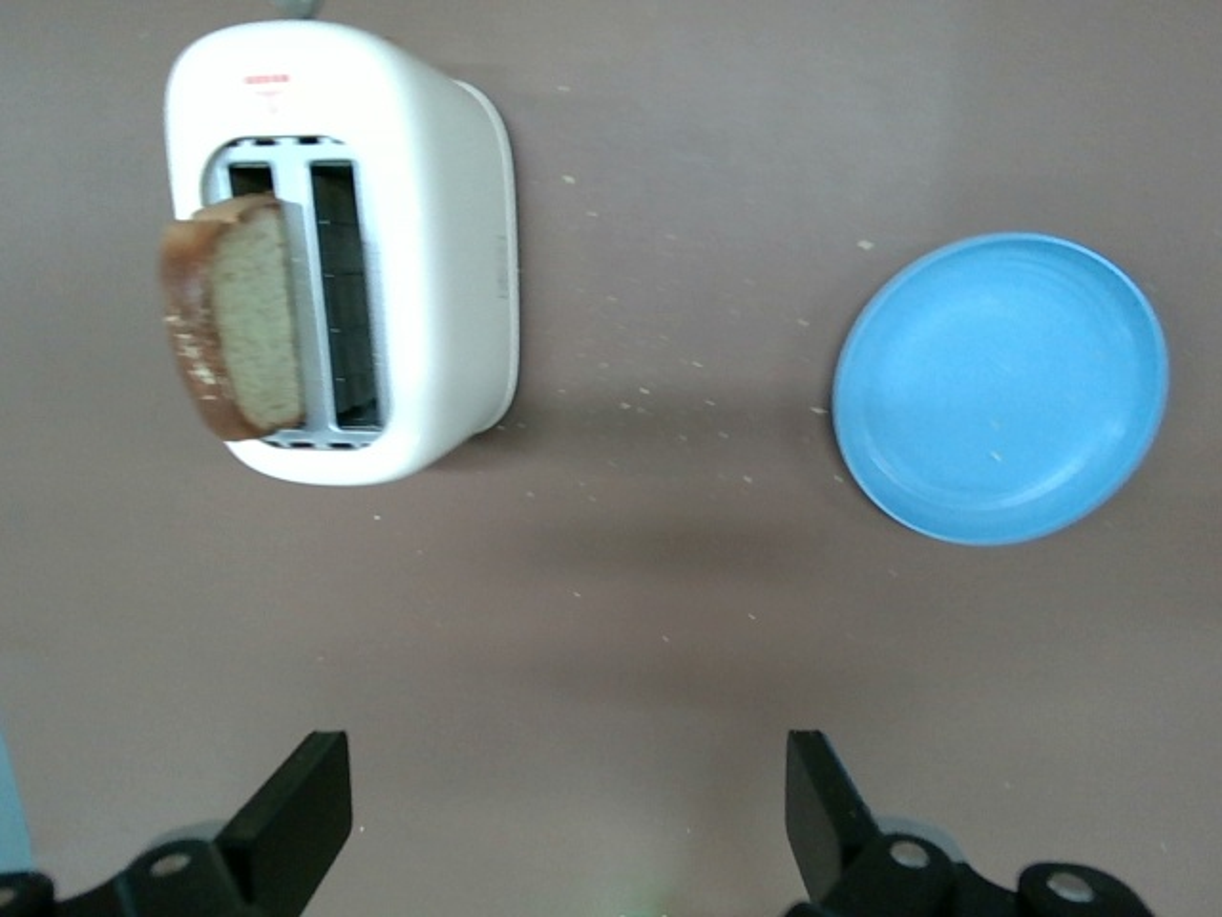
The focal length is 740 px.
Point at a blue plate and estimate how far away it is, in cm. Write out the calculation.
Pixel: (999, 400)
Endpoints: (881, 507), (1117, 271)
Span in the image = sqrt((1117 - 881)**2 + (507 - 271)**2) = 334 px
Actual span ~ 19.7 cm
Distance from the camera = focal length * actual span / span in the image = 740 * 19.7 / 334 = 43.6 cm
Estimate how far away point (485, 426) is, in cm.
50.0
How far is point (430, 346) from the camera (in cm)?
36.7
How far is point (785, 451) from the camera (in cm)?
51.5
